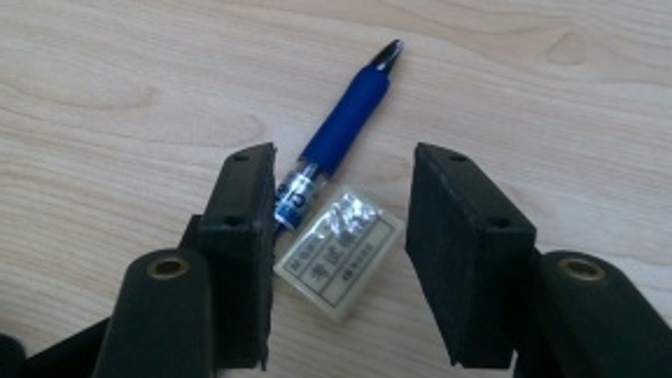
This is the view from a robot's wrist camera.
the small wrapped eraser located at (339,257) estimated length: 1.2 inches
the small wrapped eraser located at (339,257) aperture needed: 0.8 inches
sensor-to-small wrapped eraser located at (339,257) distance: 5.3 inches
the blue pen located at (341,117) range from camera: 6.2 inches
